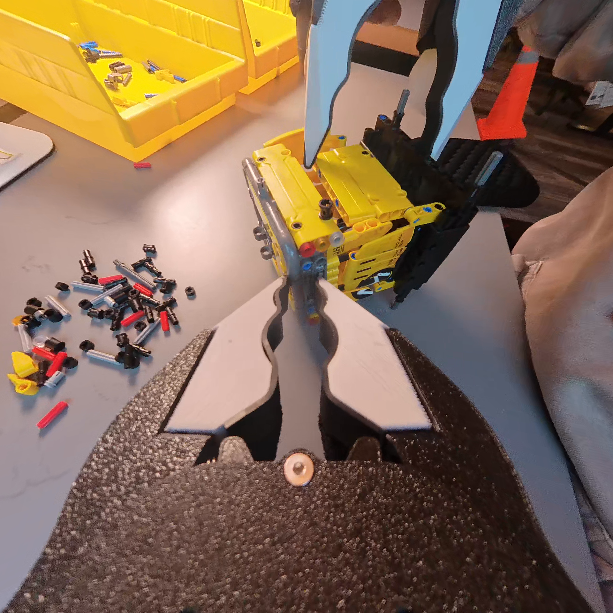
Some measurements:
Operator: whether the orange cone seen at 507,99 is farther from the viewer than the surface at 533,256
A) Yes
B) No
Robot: A)
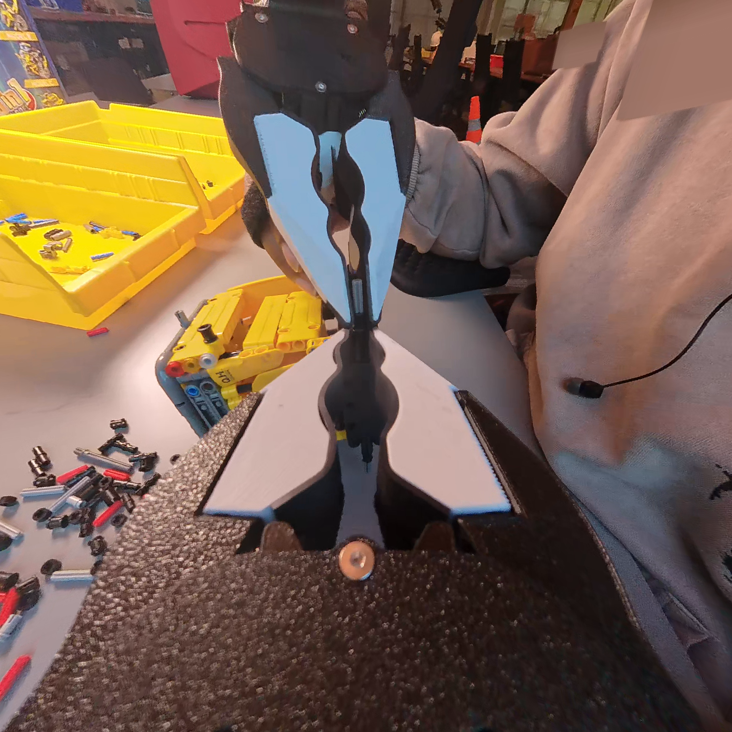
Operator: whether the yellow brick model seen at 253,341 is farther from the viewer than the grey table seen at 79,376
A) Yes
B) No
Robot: B)
